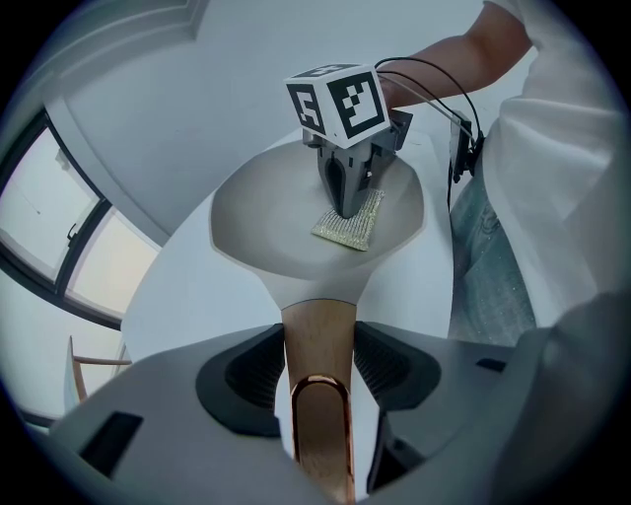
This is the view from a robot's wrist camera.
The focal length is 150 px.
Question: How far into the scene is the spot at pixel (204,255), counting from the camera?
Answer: 26.4 centimetres

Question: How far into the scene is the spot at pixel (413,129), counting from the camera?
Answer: 51.6 centimetres

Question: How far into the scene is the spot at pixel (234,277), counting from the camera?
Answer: 23.0 centimetres

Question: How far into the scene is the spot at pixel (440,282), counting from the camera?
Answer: 18.2 centimetres

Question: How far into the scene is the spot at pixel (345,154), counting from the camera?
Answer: 17.3 centimetres

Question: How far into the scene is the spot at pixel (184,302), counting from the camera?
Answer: 21.7 centimetres

